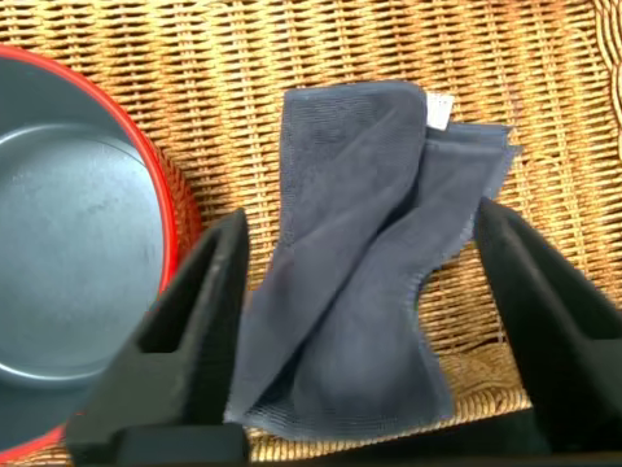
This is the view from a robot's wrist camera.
Input: Tell me if the grey cloth at (362, 273) is nearer to the camera than 40 centimeters. (yes/no)
Output: yes
Input: Please tell me the depth of the point at (144, 400) as seen from the camera. Tell me briefly.
Output: Maybe 6.8 centimeters.
Input: Tell me the distance between the camera and the point at (516, 270). Tell me briefly.
Output: 9.5 centimeters.
